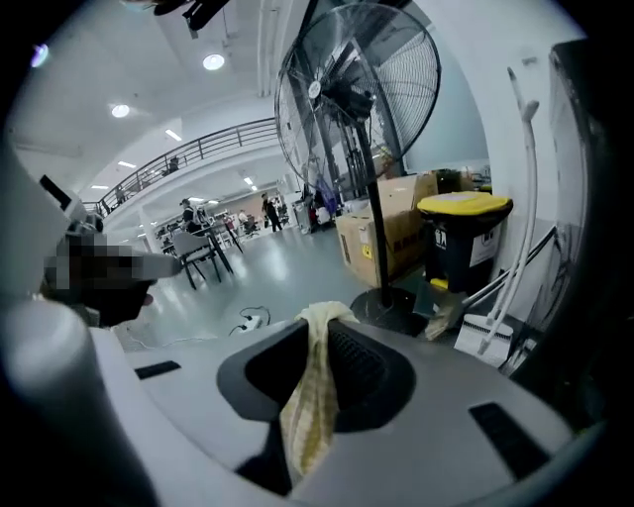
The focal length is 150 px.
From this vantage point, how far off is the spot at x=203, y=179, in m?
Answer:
Estimated at 3.911 m.
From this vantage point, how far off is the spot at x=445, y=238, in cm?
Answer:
The spot at x=445, y=238 sits about 62.9 cm away.
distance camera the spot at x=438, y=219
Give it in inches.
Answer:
That's 24.0 in.
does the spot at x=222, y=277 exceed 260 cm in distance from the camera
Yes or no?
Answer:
no
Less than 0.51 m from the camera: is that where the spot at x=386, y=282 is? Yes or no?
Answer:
no
